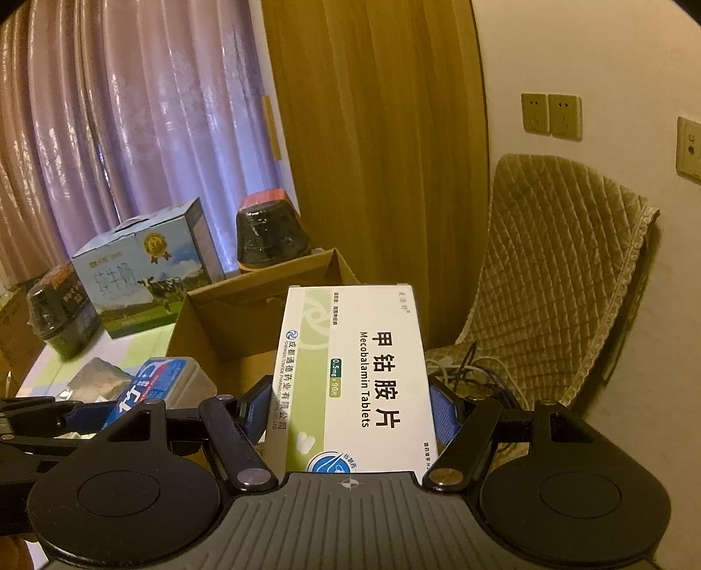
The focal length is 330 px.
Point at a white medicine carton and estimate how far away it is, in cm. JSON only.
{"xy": [349, 402], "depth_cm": 12.3}
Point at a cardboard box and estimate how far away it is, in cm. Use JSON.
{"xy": [137, 272], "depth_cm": 51.5}
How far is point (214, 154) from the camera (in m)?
1.27
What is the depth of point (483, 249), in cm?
88.6
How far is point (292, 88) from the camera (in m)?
0.57
